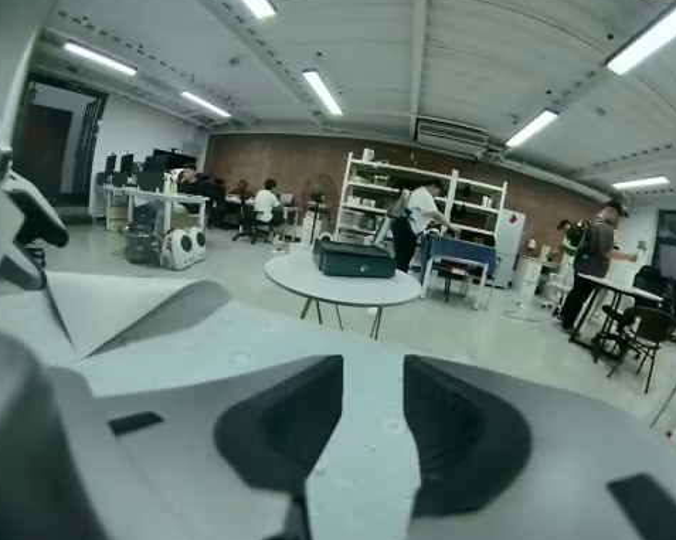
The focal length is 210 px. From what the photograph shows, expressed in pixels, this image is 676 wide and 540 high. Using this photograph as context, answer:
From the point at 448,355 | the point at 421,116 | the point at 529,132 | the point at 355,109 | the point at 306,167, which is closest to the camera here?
the point at 448,355

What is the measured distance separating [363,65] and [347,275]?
3108mm

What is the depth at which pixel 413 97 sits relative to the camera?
7.768 feet

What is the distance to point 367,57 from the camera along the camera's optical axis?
1922mm

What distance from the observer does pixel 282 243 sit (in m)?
4.244

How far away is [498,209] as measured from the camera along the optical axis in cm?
319.0

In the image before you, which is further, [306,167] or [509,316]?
[306,167]

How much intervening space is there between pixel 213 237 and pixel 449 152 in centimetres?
495.0

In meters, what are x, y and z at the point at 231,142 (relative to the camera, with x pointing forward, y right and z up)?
(4.669, -2.769, 3.105)

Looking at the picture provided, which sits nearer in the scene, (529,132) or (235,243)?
(529,132)

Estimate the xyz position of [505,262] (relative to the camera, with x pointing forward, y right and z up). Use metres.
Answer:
(3.308, 3.141, 0.082)

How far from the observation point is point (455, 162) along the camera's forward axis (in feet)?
11.521

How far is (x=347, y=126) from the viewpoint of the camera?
391.8cm

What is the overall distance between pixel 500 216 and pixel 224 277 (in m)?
4.398

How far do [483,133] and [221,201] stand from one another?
5.509m

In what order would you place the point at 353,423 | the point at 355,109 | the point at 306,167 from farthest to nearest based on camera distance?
the point at 306,167 → the point at 355,109 → the point at 353,423

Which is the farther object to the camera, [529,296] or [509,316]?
[529,296]

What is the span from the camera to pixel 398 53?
1711 millimetres

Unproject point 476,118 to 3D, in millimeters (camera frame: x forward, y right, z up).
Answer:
(2552, 2228, 2510)

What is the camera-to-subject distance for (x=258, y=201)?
393.9cm

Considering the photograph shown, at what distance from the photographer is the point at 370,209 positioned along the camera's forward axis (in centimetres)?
384.5

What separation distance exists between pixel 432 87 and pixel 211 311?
3.534m

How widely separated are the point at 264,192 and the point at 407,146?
3.000 m
